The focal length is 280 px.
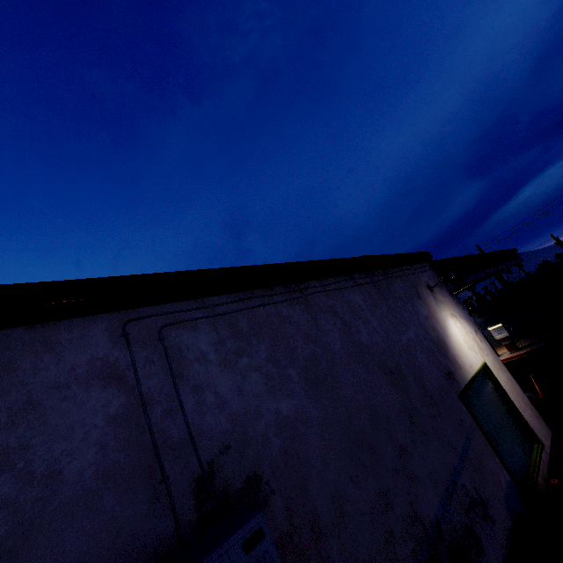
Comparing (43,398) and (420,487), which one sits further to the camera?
(420,487)

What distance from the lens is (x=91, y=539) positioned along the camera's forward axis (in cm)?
147

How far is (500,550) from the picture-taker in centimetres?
307

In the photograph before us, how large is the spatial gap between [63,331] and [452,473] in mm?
4183

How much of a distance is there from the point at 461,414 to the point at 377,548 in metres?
2.50

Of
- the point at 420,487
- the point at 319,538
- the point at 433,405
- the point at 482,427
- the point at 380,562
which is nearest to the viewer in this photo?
the point at 319,538

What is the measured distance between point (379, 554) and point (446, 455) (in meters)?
1.63

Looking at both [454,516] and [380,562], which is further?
[454,516]

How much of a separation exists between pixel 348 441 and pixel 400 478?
710mm

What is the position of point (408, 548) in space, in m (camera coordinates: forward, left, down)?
(2.46, -1.11, 2.33)

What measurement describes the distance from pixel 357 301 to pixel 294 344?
1520 millimetres

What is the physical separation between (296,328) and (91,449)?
1990 millimetres

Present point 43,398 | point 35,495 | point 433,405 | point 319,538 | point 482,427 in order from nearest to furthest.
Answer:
1. point 35,495
2. point 43,398
3. point 319,538
4. point 433,405
5. point 482,427

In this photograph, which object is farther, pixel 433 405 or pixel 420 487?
pixel 433 405

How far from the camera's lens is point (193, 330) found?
2.40 metres

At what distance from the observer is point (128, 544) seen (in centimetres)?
153

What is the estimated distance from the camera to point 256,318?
2.85 meters

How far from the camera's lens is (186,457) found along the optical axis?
74.5 inches

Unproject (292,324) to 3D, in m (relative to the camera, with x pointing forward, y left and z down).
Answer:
(3.10, -0.12, 0.47)

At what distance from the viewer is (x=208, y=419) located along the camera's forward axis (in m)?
2.10

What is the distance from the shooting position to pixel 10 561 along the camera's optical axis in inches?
51.1

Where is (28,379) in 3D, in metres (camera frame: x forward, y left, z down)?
(1.66, 1.49, 0.58)

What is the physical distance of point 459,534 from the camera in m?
2.87
